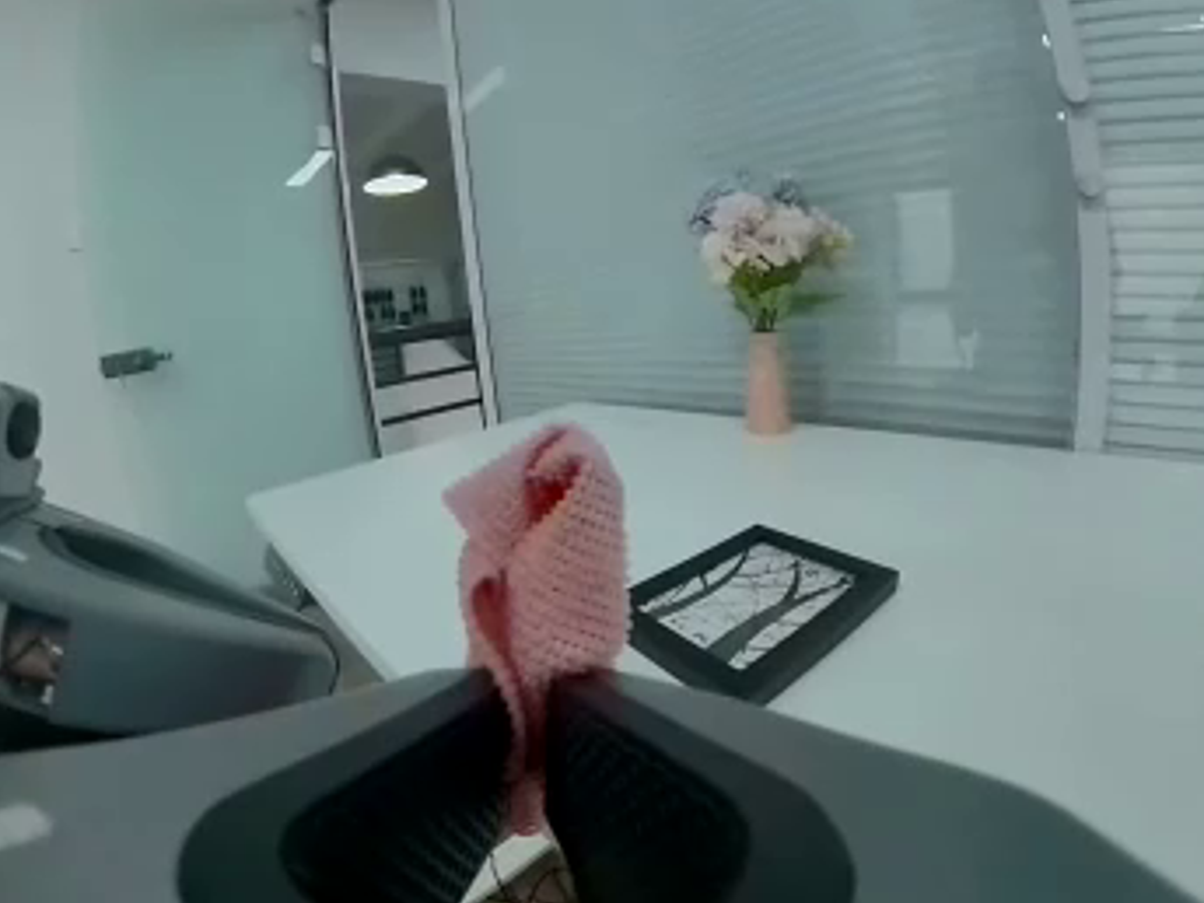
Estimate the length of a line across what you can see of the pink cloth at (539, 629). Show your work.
Real span ≈ 3.4 cm
Edges: (468, 640), (627, 617)
Apparent span = sqrt((627 - 468)^2 + (640 - 617)^2) = 161 px
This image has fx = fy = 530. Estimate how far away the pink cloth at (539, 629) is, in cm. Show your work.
Depth = focal length * real span / apparent span = 530 * 3.4 / 161 = 11.2 cm
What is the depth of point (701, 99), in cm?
68.6
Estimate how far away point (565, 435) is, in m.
0.115
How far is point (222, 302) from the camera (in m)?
1.622
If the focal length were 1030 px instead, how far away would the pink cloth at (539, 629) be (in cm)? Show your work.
Depth = focal length * real span / apparent span = 1030 * 3.4 / 161 = 21.8 cm
